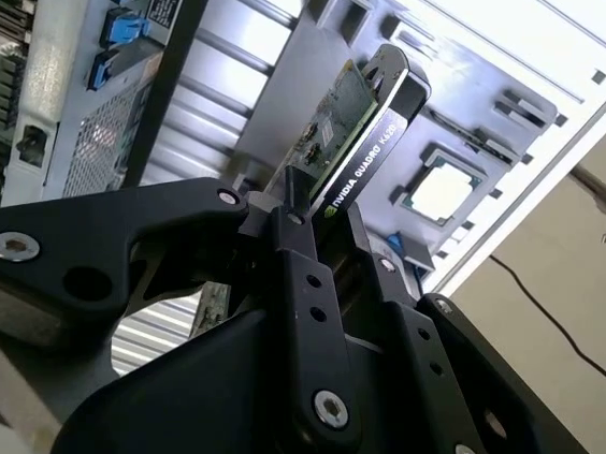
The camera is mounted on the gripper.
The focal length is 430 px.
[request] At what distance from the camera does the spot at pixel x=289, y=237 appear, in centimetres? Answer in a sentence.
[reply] The z-distance from the camera to the spot at pixel x=289, y=237 is 10.6 cm.
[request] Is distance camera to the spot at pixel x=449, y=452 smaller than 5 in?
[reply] yes
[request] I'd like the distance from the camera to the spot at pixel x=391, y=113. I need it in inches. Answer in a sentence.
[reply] The distance between the lens and the spot at pixel x=391, y=113 is 4.9 in.
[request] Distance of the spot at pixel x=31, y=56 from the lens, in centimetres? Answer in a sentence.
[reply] The distance from the camera to the spot at pixel x=31, y=56 is 16.4 cm.
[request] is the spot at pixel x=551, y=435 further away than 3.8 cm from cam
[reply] yes
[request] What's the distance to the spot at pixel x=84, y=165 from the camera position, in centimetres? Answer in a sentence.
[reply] In camera coordinates, the spot at pixel x=84, y=165 has a depth of 24.3 cm.
